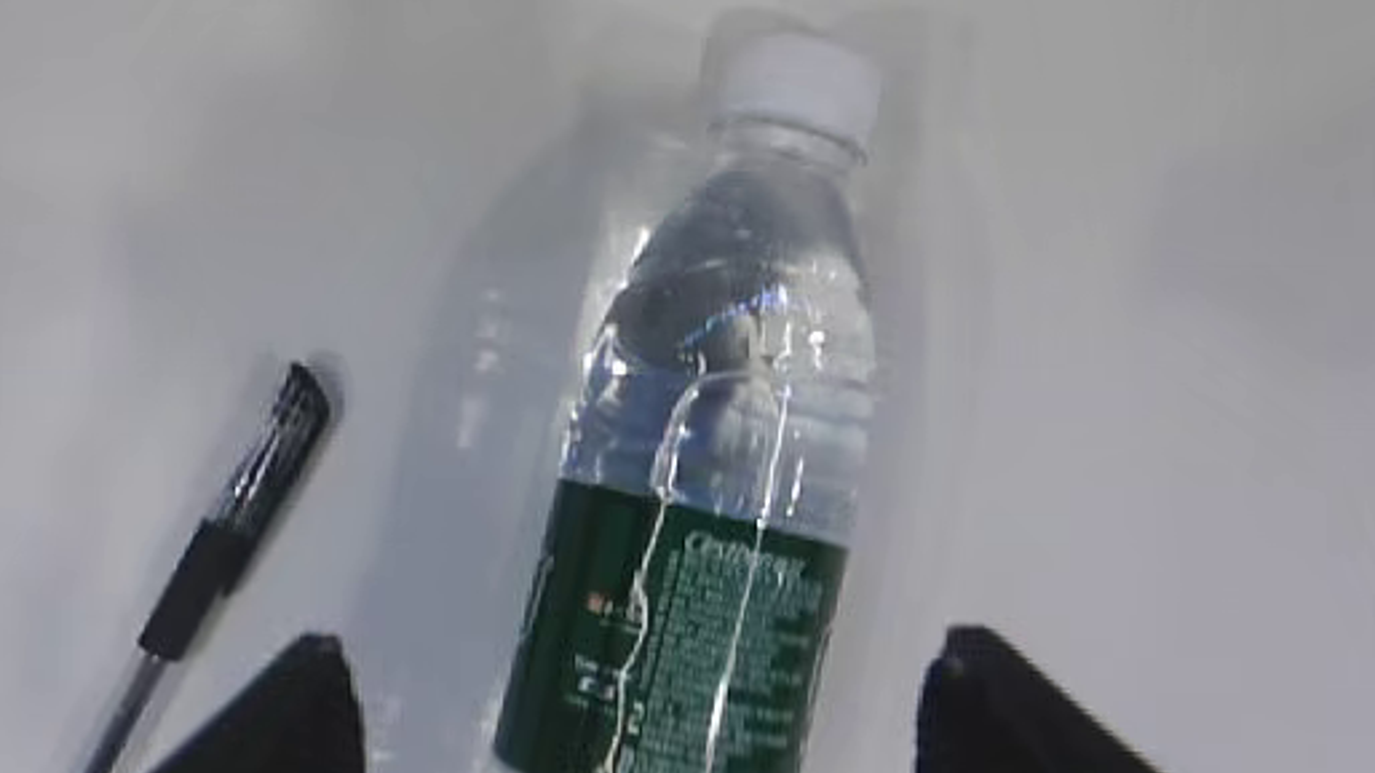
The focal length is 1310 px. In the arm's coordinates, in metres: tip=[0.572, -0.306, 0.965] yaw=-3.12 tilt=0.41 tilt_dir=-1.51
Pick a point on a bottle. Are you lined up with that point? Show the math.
Bottle: at (710, 579)
Going straight down, the gripper lands at: (635, 521)
Gap right in the image ≈ 0.013 m
Gap up in the image ≈ -0.010 m
Image right, in the arm's axes = (cos(yaw), sin(yaw)) = (cos(-3.12), sin(-3.12)) = (-1.000, -0.022)
Image up, in the arm's axes = (-sin(yaw), cos(yaw)) = (0.022, -1.000)
Move = gap right × image right + gap up × image up = 0.013 × (-1.000, -0.022) + (-0.010) × (0.022, -1.000) = (-0.013, 0.010) m
Goal = tip + move = (0.572, -0.306) + (-0.013, 0.010) = (0.559, -0.296) m
Distance to move = √((-0.013)² + 0.010²) = 0.016 m
Lined up (within 0.02 m)? 0.016 < 0.02, so yes
